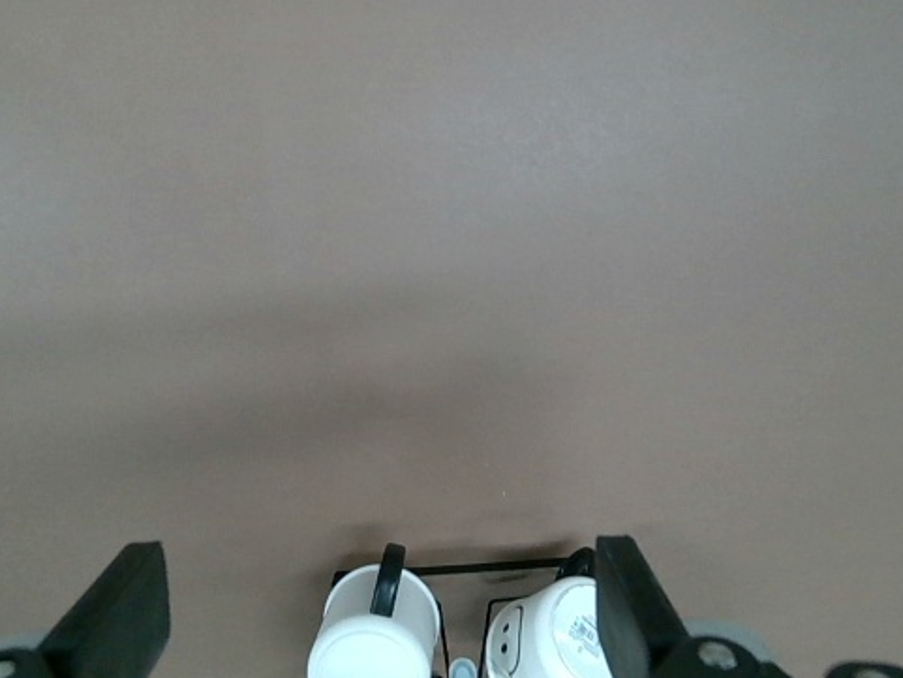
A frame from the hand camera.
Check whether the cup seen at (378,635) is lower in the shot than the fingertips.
yes
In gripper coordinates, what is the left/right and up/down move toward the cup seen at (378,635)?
2.3 cm to the left / 21.9 cm down
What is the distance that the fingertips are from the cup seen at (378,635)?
~38.2 cm
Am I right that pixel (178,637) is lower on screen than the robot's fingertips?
yes
